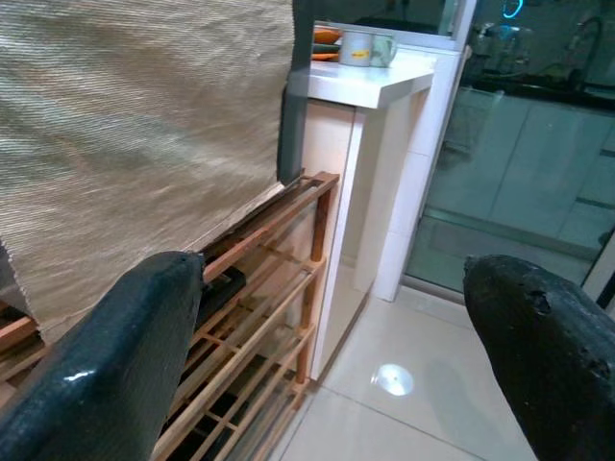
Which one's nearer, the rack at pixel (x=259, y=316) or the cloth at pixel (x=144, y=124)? The closer one is the cloth.
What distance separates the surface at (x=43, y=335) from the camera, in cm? 26.1 cm from the camera.
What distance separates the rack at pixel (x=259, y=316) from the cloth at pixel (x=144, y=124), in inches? Around 17.3 in.
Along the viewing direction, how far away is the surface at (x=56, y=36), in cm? It's roughly 21.4 cm from the lens.
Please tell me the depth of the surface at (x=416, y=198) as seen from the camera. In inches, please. Estimated at 42.4 in.
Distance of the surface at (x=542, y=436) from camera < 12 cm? yes
